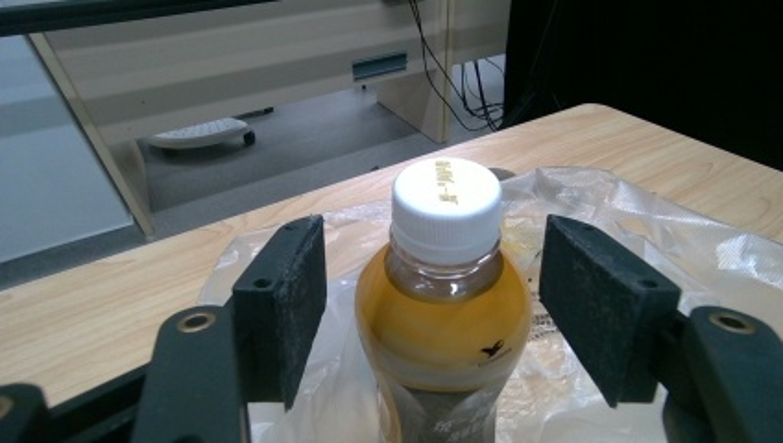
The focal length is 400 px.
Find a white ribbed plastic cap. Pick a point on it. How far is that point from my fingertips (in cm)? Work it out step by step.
Where the fingertips would meet: at (426, 248), depth ≈ 11.4 cm
White ribbed plastic cap: at (447, 189), depth ≈ 10.7 cm
Ahead = object depth − fingertip depth = 10.7 − 11.4 = -0.7 cm
Right of the fingertips ≈ 0.5 cm
Down from the fingertips ≈ -1.6 cm
Distance = √(ahead² + right² + down²) = √((-0.7)² + 0.5² + (-1.6)²) = 1.8 cm
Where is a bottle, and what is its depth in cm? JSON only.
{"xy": [442, 288], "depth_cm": 11.3}
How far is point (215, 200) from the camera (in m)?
1.46
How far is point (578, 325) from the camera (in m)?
0.09
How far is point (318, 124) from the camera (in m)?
1.91
